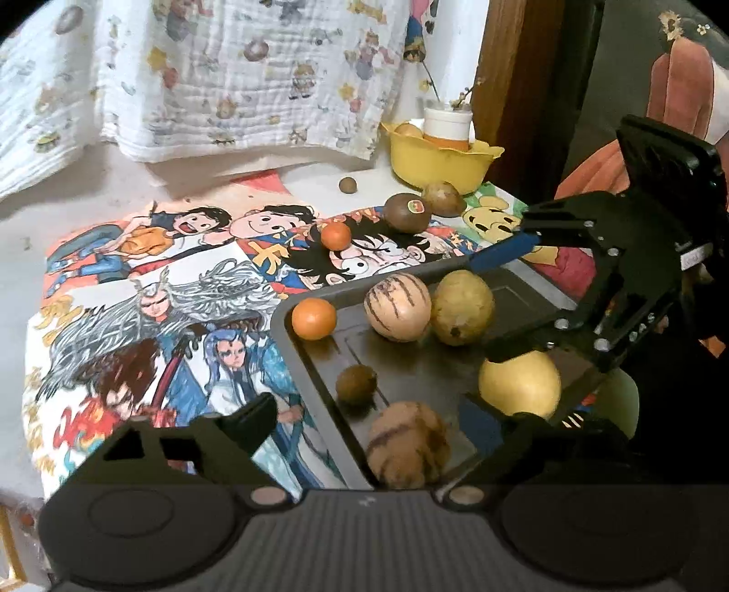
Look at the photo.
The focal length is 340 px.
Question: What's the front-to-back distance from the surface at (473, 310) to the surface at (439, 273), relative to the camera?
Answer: 9.7 centimeters

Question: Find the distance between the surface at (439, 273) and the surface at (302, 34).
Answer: 39.3 centimeters

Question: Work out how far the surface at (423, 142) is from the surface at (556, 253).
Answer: 27.5 centimeters

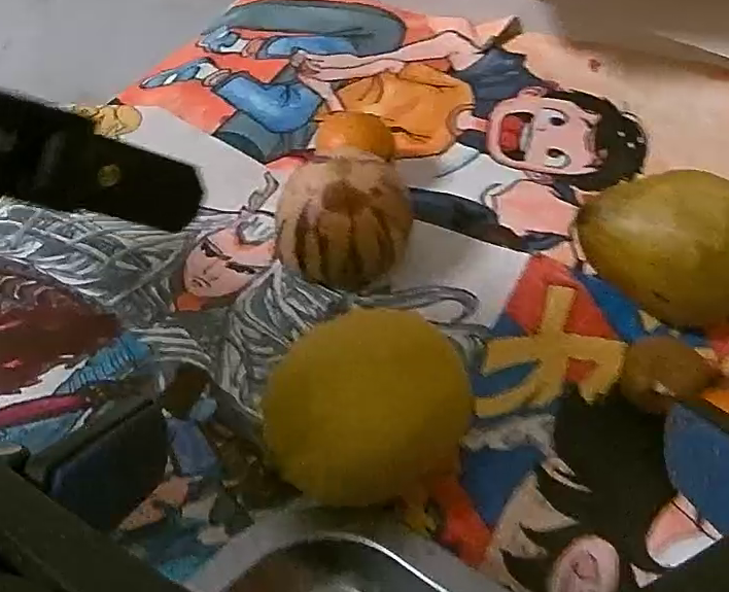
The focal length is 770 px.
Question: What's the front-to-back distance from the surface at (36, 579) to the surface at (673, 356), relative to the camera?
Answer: 16.8 centimeters

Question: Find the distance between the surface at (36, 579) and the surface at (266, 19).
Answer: 41.2 centimeters

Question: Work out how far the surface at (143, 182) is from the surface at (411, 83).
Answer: 23.2 centimeters

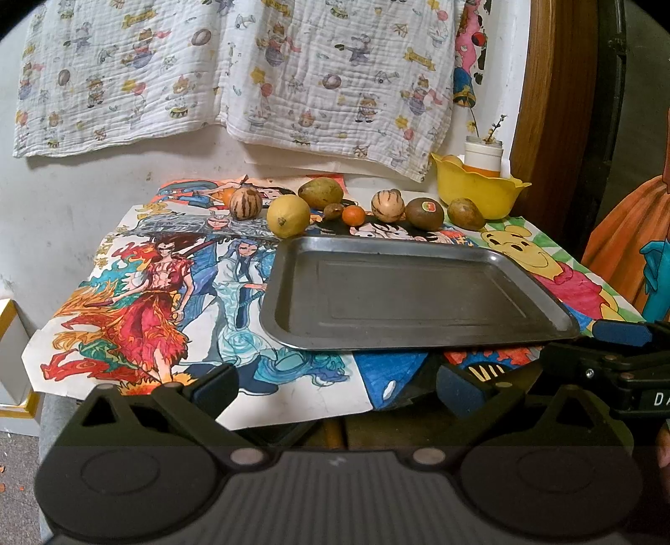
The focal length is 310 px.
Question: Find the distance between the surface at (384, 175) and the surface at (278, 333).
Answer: 53.9 centimeters

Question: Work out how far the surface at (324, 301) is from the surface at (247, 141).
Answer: 36.1 centimeters

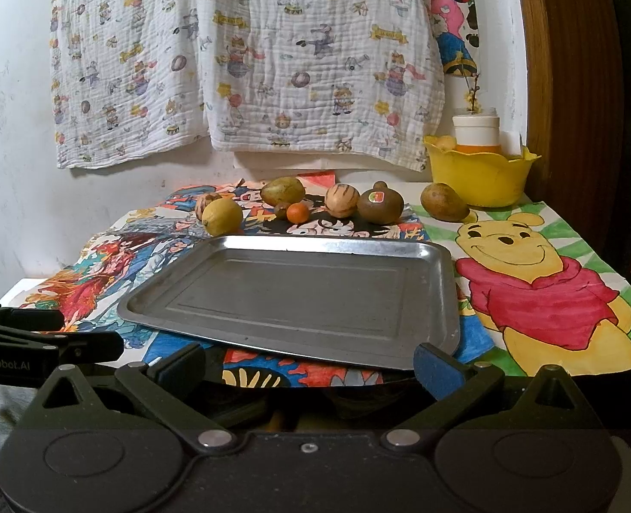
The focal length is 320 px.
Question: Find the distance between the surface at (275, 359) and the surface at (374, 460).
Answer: 18.6 centimeters

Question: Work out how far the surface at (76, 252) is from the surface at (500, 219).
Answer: 114.9 centimeters

